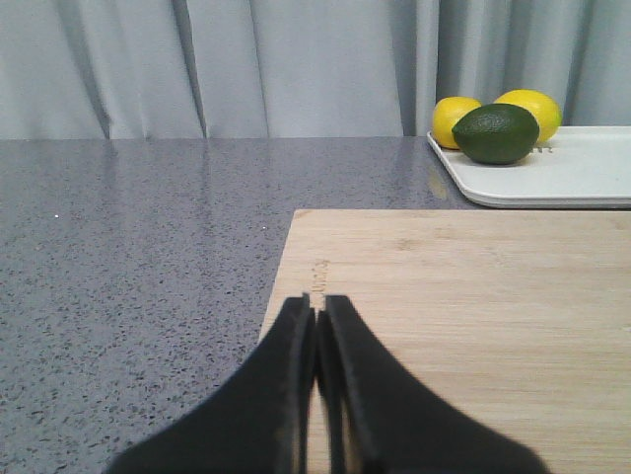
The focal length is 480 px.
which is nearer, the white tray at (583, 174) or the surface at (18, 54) the white tray at (583, 174)
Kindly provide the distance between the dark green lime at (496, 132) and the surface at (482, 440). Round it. roughly 0.48 m
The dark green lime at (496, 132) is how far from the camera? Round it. roughly 0.50 m
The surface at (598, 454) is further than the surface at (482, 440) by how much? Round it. roughly 0.11 m
